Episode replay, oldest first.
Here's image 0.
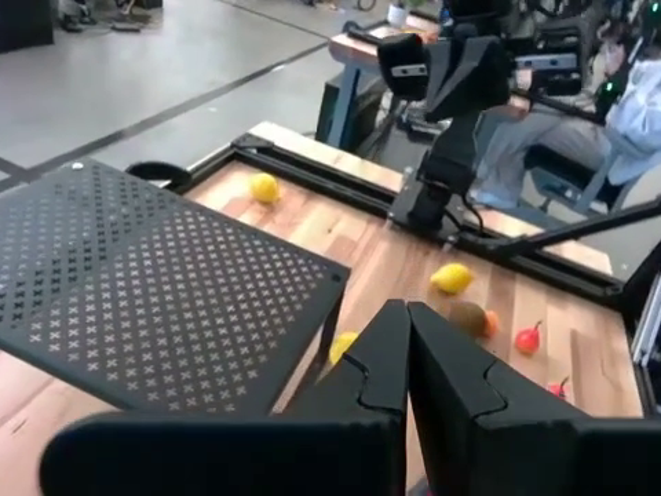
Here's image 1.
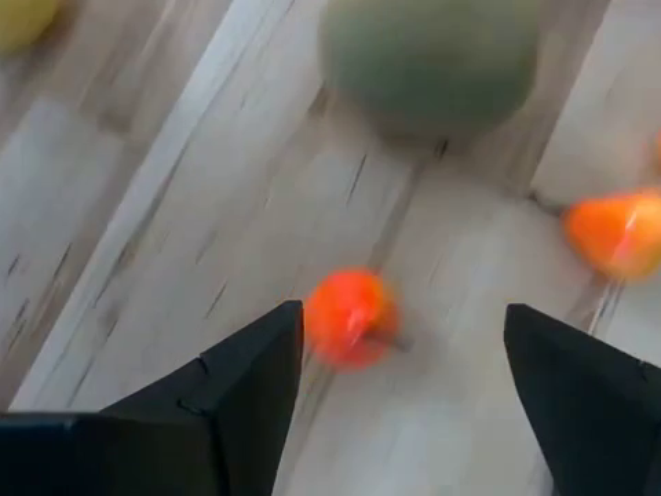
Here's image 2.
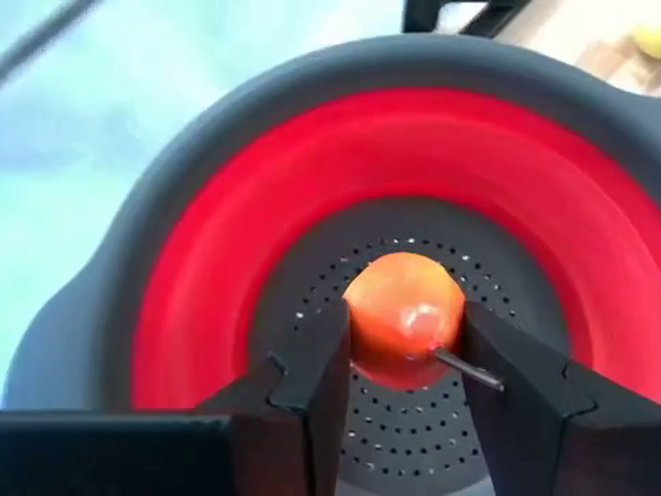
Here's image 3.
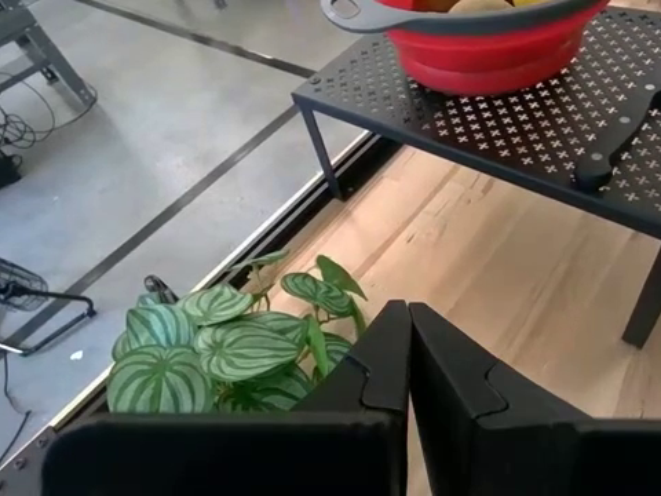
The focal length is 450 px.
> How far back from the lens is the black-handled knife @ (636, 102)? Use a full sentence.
The black-handled knife @ (636, 102) has a depth from the camera of 27.3 cm.
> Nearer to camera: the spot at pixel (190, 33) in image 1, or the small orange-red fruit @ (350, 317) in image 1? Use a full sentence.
Weighing the spot at pixel (190, 33) in image 1 against the small orange-red fruit @ (350, 317) in image 1 for camera distance, the nearer is the small orange-red fruit @ (350, 317) in image 1.
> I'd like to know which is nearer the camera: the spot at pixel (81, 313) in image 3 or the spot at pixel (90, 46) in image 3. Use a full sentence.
Of the spot at pixel (81, 313) in image 3 and the spot at pixel (90, 46) in image 3, the lower depth value goes to the spot at pixel (81, 313) in image 3.
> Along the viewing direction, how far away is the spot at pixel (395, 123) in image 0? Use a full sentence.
Looking through the camera, the spot at pixel (395, 123) in image 0 is about 268.4 cm away.
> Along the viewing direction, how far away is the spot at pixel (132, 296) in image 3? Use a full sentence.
The z-distance from the camera to the spot at pixel (132, 296) in image 3 is 170.1 cm.
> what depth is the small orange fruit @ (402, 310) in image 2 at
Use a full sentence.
The small orange fruit @ (402, 310) in image 2 is at a depth of 9.2 cm.
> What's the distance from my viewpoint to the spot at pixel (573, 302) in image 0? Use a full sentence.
From the look of it, the spot at pixel (573, 302) in image 0 is 70.4 cm from the camera.
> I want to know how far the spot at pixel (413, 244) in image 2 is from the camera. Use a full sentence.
The spot at pixel (413, 244) in image 2 has a depth from the camera of 19.2 cm.
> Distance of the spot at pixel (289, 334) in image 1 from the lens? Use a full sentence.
The spot at pixel (289, 334) in image 1 sits 9.0 cm from the camera.
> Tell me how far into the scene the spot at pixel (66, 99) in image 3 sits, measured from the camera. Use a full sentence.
Looking through the camera, the spot at pixel (66, 99) in image 3 is about 289.8 cm away.
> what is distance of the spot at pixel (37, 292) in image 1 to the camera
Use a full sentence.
The spot at pixel (37, 292) in image 1 sits 16.1 cm from the camera.
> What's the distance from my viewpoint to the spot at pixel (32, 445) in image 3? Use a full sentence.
The spot at pixel (32, 445) in image 3 has a depth from the camera of 37.9 cm.
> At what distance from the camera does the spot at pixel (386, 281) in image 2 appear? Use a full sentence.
The camera is separated from the spot at pixel (386, 281) in image 2 by 9.8 cm.
